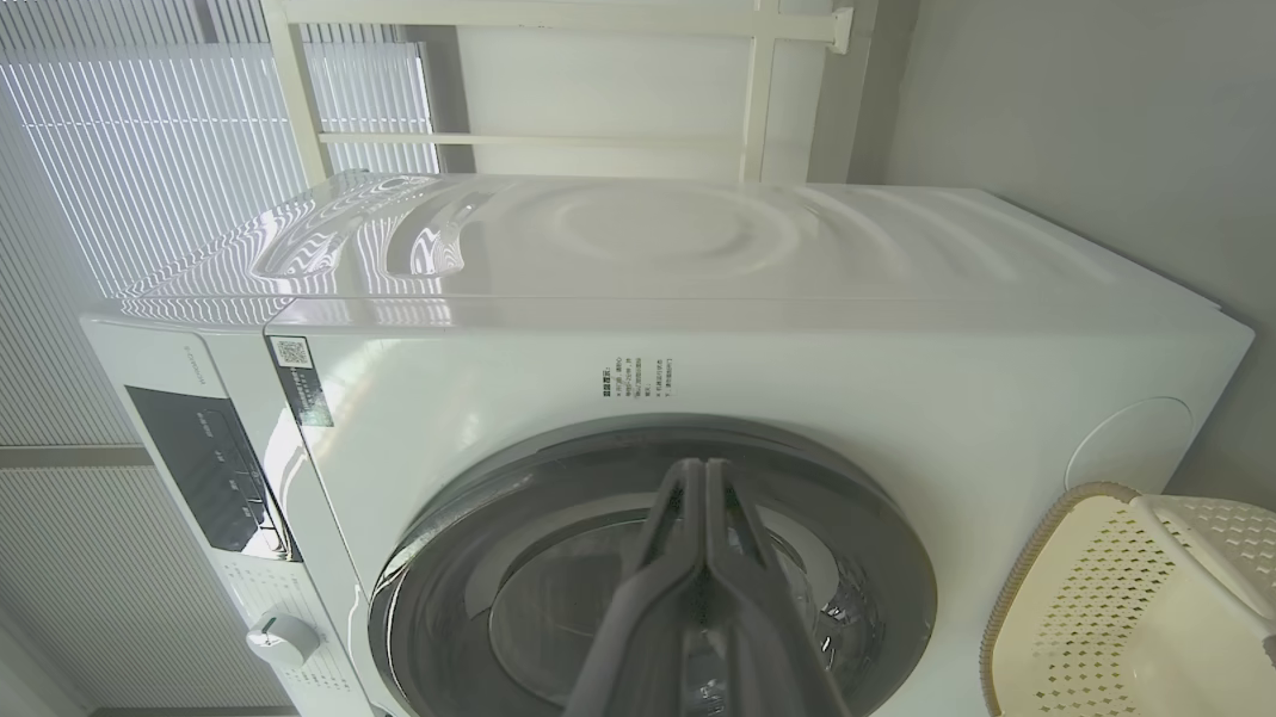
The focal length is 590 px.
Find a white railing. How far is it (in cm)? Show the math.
Pixel: (760, 23)
Edge pixels: (277, 69), (772, 69)
Span in the image = 772 - 277 = 495 px
Real span ≈ 91.6 cm
Distance from the camera = focal length × real span / span in the image = 590 × 91.6 / 495 = 109.2 cm
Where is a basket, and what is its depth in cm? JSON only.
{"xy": [1210, 673], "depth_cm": 48.3}
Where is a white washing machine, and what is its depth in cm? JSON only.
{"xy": [426, 372], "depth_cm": 37.1}
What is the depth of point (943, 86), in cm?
88.7
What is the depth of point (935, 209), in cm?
67.8
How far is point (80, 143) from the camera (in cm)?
112.0
